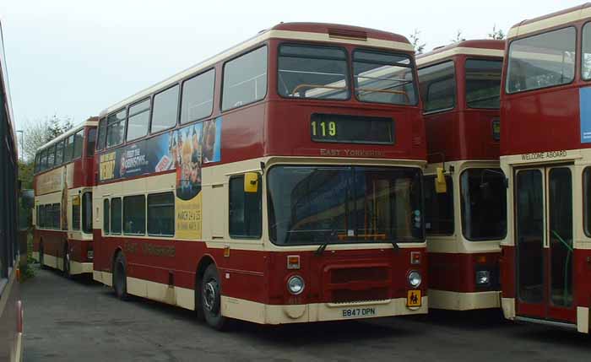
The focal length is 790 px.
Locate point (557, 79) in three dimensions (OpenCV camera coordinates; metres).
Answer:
(3.36, -1.30, 10.16)

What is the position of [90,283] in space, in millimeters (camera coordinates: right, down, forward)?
(-5833, 2910, 22578)

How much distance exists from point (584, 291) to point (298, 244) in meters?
3.58

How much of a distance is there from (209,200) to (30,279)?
43.4ft

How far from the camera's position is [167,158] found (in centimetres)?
1448

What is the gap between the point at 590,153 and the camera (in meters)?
9.55

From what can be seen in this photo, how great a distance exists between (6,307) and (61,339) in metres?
7.19

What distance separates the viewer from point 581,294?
9.65m

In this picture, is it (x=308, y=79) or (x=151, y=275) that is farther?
(x=151, y=275)

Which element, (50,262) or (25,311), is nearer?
(25,311)

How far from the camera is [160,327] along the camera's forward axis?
42.3ft

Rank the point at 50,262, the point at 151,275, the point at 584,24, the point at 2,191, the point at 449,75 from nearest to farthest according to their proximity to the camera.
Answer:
the point at 2,191 → the point at 584,24 → the point at 449,75 → the point at 151,275 → the point at 50,262

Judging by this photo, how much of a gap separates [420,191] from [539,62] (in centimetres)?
236

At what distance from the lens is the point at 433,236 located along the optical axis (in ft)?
41.0

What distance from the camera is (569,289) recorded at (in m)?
9.90

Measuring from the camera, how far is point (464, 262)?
38.6 feet

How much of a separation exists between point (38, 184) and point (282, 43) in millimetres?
20995

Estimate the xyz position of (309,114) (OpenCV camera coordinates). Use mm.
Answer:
(186, -893, 10609)

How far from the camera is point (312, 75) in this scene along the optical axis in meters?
10.8

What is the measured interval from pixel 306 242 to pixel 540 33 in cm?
420

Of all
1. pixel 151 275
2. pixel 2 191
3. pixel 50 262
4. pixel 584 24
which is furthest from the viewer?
pixel 50 262

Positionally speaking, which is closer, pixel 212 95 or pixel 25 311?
pixel 212 95

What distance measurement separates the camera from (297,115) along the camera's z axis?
10.5 meters
